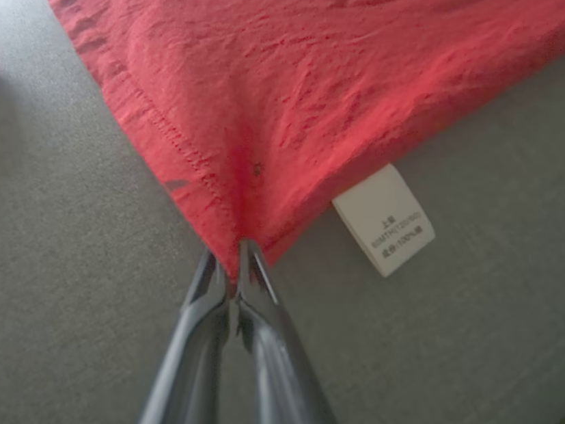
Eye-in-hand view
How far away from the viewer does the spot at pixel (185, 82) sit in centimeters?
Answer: 14.7 cm or so.
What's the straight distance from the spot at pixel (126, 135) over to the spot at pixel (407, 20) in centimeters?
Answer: Straight line: 14.9 cm.
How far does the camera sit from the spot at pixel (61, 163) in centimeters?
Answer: That's 14.4 cm.
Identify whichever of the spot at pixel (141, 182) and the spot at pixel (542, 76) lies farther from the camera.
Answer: Looks like the spot at pixel (542, 76).
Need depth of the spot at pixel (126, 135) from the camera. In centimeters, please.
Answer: That's 15.0 cm.
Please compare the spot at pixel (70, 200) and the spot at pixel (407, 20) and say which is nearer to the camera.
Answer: The spot at pixel (70, 200) is nearer.
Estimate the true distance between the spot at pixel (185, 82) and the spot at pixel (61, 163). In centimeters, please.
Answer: About 7.1 cm apart.
